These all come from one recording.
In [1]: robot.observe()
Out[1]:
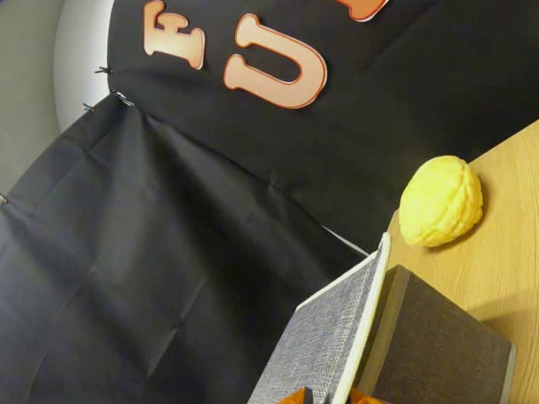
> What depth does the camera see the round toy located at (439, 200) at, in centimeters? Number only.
41.5
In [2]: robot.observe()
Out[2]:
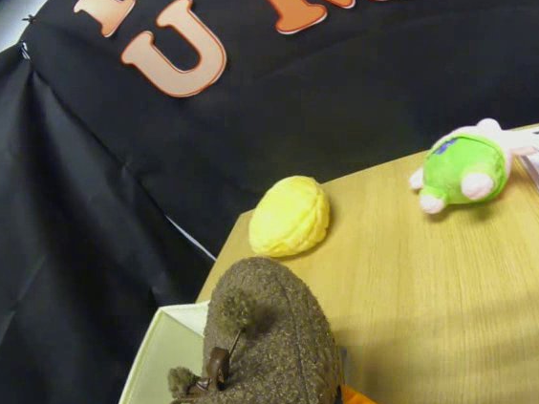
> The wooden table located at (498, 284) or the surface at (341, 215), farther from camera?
surface at (341, 215)
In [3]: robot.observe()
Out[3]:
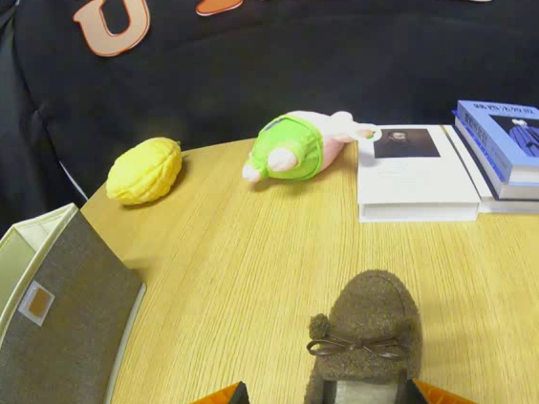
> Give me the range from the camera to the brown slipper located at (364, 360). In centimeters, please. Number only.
18.0
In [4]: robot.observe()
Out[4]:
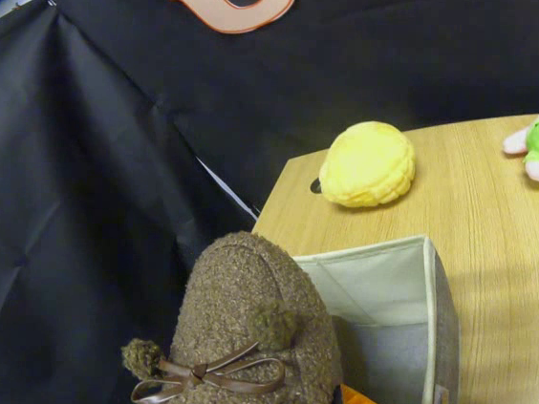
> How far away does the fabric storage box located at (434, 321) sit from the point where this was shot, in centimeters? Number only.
14.9
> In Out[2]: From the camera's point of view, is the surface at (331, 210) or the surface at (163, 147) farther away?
surface at (163, 147)
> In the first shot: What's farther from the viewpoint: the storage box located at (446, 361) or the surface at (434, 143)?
surface at (434, 143)
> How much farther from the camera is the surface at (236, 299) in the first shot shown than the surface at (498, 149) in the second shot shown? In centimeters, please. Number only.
59.2
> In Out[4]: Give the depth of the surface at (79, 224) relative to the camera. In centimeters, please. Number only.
70.6
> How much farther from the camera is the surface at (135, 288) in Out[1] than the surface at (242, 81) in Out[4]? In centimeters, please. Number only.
14.0
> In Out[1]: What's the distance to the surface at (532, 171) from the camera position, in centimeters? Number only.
36.2
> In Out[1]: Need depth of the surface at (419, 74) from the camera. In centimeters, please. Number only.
57.7
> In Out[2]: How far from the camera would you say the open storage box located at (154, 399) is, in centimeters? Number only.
28.7
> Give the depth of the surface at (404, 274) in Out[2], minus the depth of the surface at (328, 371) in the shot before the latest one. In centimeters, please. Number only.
20.3
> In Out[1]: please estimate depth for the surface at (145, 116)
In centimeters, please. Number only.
132.4
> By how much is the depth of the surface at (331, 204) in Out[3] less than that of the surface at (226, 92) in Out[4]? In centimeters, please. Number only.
36.1
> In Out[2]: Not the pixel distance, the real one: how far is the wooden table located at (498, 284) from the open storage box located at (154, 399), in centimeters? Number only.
44.3
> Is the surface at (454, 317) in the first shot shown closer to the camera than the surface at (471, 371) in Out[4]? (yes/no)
yes
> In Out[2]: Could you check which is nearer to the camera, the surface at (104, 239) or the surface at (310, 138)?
surface at (310, 138)
